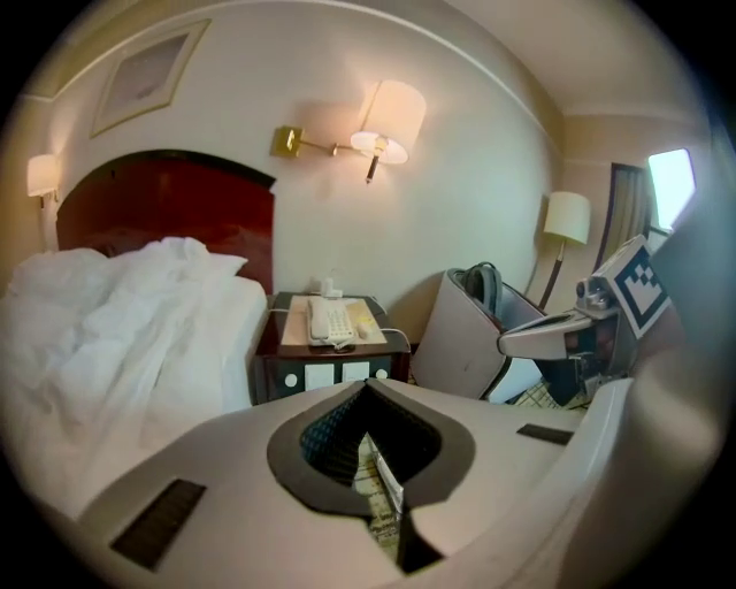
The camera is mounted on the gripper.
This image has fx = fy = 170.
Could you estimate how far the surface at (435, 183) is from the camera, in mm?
That's 814 mm.
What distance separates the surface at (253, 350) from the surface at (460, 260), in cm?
That's roughly 122.6 cm.
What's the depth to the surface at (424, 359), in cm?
I'd say 101.0 cm.
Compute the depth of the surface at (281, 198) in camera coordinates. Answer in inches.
The surface at (281, 198) sits about 26.3 in away.
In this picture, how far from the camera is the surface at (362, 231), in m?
About 0.829 m from the camera.
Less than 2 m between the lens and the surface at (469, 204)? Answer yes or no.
Yes
